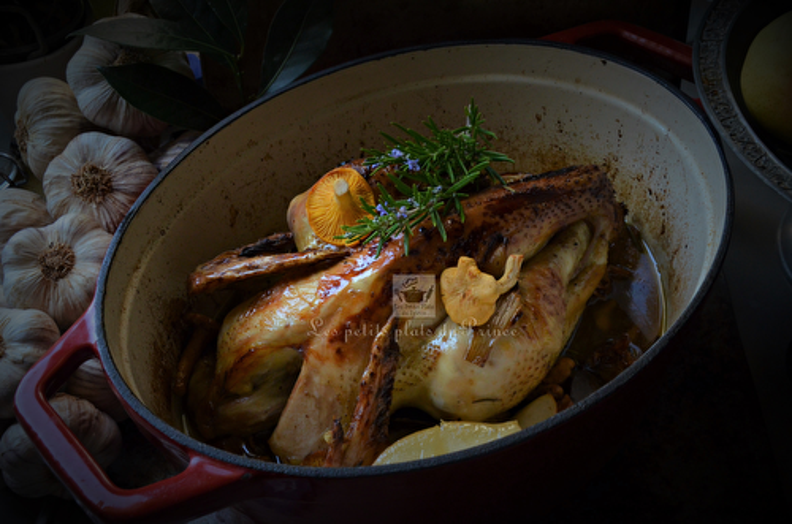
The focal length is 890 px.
1. Along the viewing direction, how far away is the spot at (718, 413), in centimeters?
It's 50.2 cm away.
2. Please determine how far apart the spot at (732, 398) and the pot rim at pixel (450, 456) are. (in centimeters)
Somewhere around 22.8 cm.
3. What is the Euclidean distance between the spot at (718, 413) and the chanterelle mushroom at pixel (336, 203), in centimeters?
Best guess: 24.5 cm.
4. What's the camera's distance to the pot rim at pixel (450, 456), in centimeters?
About 35.5 cm.
5. How far apart, point to point, are the rosemary sprig at pixel (426, 178) and the spot at (22, 320), in centimeters?
approx 23.6 cm
6. what is distance of the rosemary sprig to the camera
(in centimeters)
Close to 44.8 cm.
7. Is the chanterelle mushroom at pixel (336, 203) in excess of 110 cm from the lens?
no
